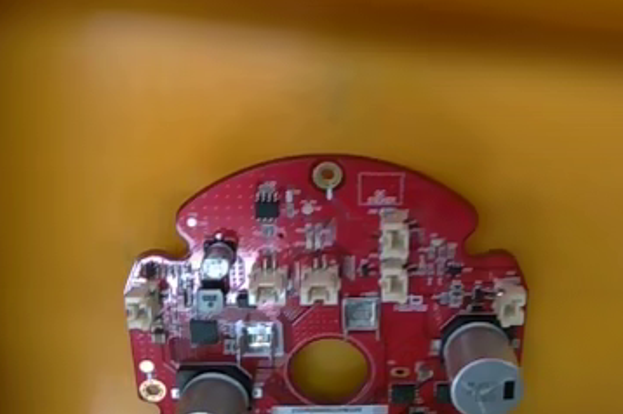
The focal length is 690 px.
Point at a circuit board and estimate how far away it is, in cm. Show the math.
Position in the image: (260, 268)
Endpoints: (127, 321), (524, 321)
Span in pixels = 524 - 127 = 397 px
True span ≈ 8.7 cm
Distance from the camera = focal length · true span / span in pixels = 690 · 8.7 / 397 = 15.1 cm
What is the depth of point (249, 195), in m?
0.146
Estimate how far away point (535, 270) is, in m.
0.167
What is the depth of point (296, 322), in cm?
15.6
